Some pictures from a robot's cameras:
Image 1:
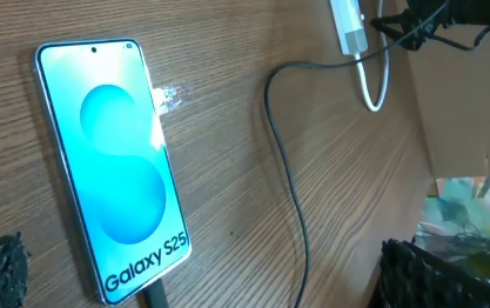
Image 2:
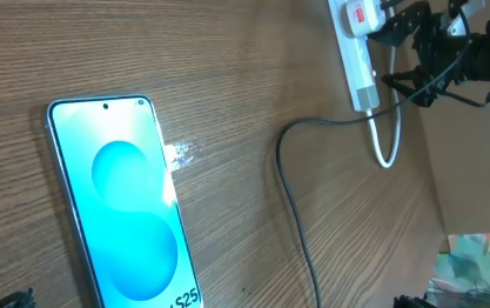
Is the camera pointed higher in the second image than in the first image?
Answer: yes
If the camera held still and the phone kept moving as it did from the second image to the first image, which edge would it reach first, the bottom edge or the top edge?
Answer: the top edge
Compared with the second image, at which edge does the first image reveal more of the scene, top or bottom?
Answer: bottom
